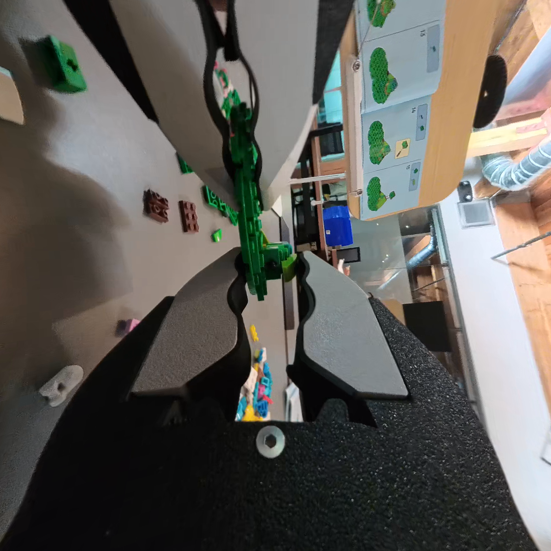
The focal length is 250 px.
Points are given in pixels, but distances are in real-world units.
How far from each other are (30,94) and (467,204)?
4.59 meters

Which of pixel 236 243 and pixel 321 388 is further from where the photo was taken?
pixel 236 243

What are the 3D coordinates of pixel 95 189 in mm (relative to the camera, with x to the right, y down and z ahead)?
(-88, -42, 119)

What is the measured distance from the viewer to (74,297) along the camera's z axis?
0.10 meters

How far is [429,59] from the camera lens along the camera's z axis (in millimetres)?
371

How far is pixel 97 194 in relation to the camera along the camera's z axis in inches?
4.70

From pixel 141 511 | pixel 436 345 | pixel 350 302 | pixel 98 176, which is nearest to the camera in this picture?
pixel 141 511

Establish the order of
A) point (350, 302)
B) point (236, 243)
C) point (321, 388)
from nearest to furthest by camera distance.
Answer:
point (321, 388)
point (350, 302)
point (236, 243)

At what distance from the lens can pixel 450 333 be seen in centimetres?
353.3

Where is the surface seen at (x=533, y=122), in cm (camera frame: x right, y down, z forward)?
(247.0, -146.8, 235.6)

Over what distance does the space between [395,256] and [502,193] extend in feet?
5.24

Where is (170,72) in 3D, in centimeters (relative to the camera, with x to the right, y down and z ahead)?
(-3.7, -7.2, 8.5)

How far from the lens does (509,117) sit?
249.1 cm

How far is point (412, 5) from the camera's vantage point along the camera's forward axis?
34.1 centimetres

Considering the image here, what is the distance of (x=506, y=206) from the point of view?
11.146 feet

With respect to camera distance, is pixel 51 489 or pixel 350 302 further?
pixel 350 302

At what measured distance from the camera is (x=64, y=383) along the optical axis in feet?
0.32

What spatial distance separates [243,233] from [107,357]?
62 mm

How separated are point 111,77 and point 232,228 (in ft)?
0.53

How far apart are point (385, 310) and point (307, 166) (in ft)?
6.95

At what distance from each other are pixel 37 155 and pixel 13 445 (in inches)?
4.14

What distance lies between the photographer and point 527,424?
3006mm
